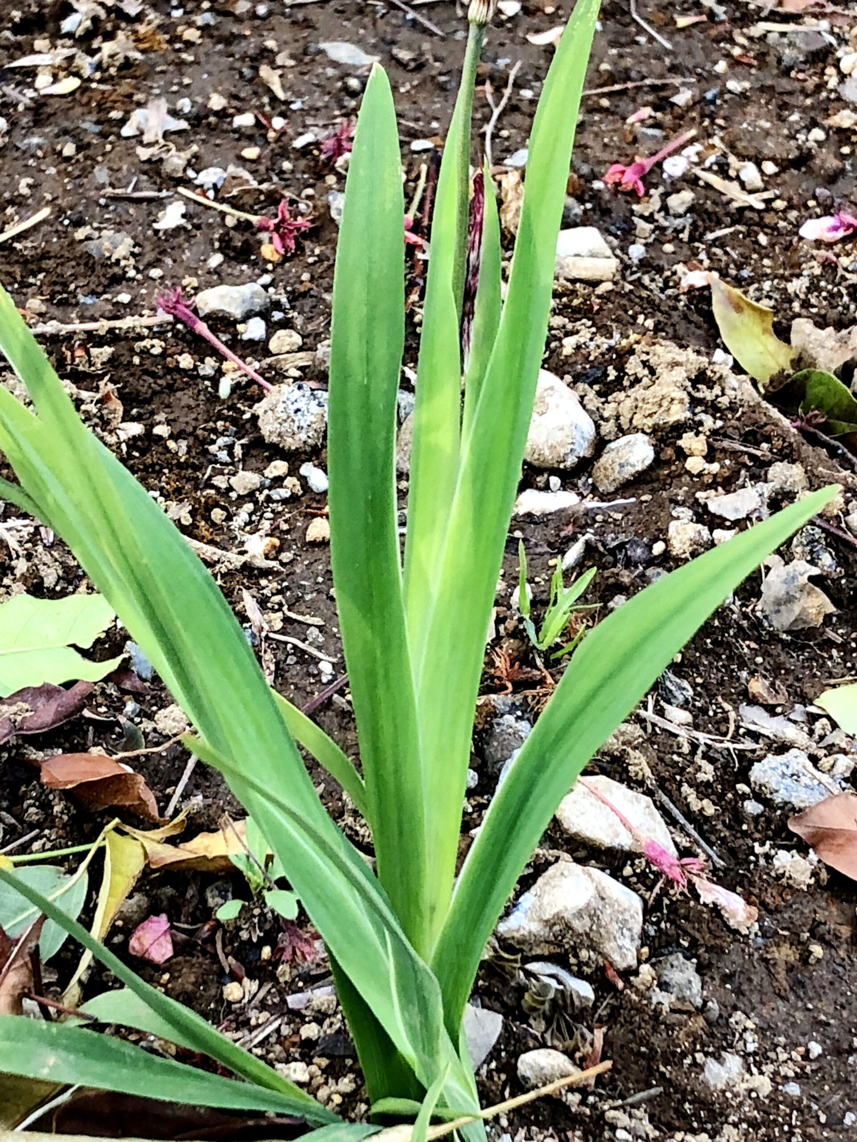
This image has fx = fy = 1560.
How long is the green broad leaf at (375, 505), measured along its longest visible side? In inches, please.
Roughly 8.7 inches.
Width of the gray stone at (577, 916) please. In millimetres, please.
Roughly 28 millimetres.
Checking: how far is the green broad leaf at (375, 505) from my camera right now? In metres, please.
Roughly 0.393 metres.
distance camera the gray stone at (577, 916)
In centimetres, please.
Roughly 50.9 centimetres.
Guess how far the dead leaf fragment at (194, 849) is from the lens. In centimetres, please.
Roughly 51.4 centimetres.
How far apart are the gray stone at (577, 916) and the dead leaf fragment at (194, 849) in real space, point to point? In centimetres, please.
Roughly 12.8 centimetres.
